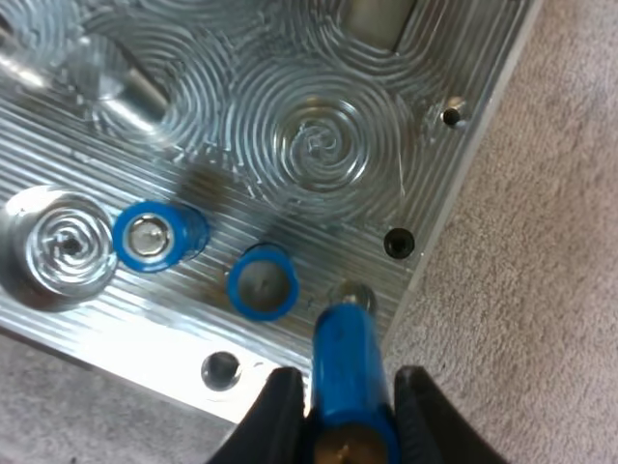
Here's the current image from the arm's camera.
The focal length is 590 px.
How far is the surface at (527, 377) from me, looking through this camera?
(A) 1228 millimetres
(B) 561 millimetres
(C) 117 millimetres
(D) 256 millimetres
D
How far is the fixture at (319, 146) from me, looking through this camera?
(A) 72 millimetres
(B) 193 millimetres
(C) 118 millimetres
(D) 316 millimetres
B
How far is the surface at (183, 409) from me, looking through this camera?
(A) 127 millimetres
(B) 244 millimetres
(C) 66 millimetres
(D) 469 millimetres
B
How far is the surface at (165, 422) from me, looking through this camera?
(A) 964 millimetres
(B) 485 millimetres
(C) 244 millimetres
C
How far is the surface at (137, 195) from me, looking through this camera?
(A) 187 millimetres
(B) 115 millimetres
A
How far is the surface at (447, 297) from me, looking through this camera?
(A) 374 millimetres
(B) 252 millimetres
B
